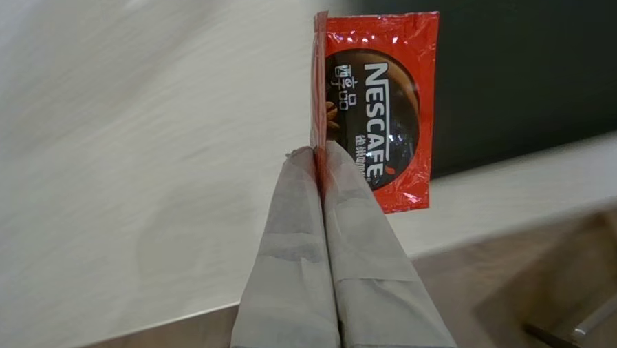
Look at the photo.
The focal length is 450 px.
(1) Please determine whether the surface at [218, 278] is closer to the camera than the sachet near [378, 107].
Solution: No
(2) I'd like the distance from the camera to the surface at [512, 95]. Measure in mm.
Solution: 307
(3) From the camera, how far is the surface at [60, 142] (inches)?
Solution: 9.3
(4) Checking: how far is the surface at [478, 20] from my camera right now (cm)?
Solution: 30.0
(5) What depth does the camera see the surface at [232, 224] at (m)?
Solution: 0.261
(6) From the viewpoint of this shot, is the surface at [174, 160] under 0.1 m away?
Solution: No
